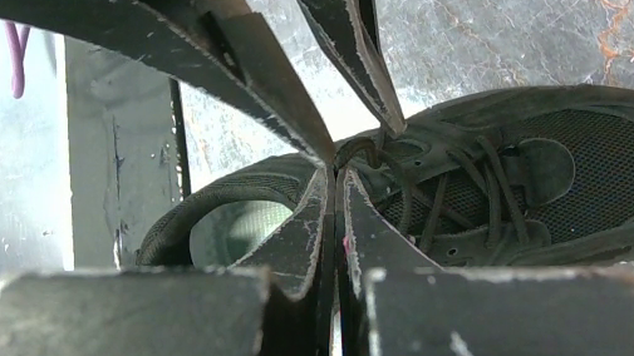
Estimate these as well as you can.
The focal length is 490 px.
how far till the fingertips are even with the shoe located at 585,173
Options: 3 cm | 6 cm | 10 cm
3 cm
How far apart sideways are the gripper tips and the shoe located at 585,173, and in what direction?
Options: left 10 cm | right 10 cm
right 10 cm
